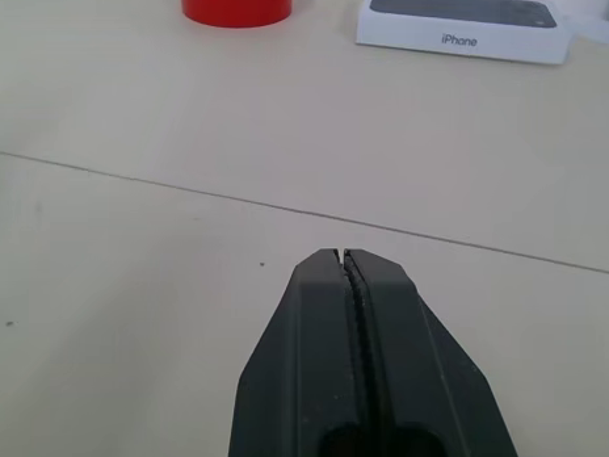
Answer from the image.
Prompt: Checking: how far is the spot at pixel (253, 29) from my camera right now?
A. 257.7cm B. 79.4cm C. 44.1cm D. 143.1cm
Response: C.

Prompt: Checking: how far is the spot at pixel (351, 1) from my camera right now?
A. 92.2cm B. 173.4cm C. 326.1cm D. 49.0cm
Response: D.

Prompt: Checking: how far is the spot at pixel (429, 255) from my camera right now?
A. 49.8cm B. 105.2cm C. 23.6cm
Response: C.

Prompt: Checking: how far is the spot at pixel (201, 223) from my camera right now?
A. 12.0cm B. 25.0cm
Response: B.

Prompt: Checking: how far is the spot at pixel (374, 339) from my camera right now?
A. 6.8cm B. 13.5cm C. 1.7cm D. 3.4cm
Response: A.

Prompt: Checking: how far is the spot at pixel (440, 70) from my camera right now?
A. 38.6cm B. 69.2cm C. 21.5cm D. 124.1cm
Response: A.

